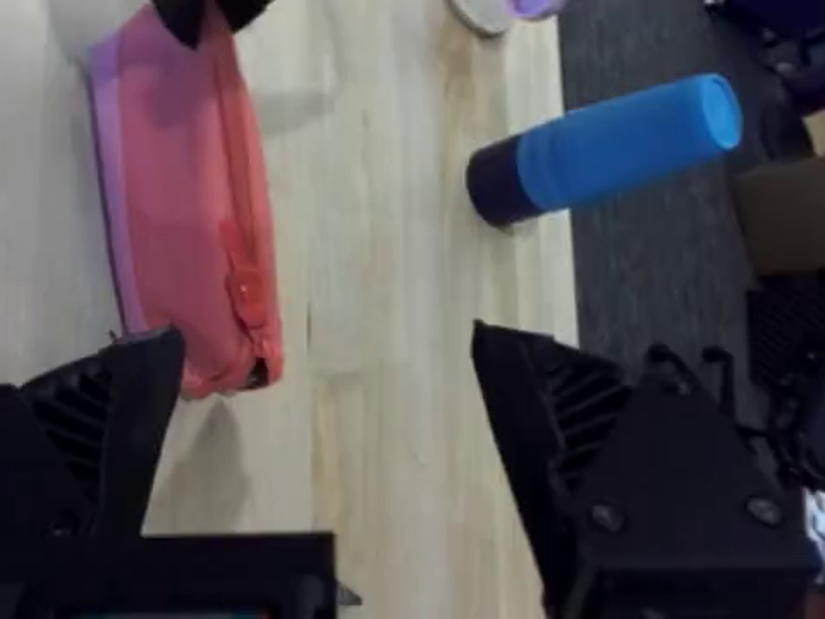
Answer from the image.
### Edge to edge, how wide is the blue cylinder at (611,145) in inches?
2.7 inches

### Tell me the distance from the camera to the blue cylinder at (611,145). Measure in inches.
17.9 inches

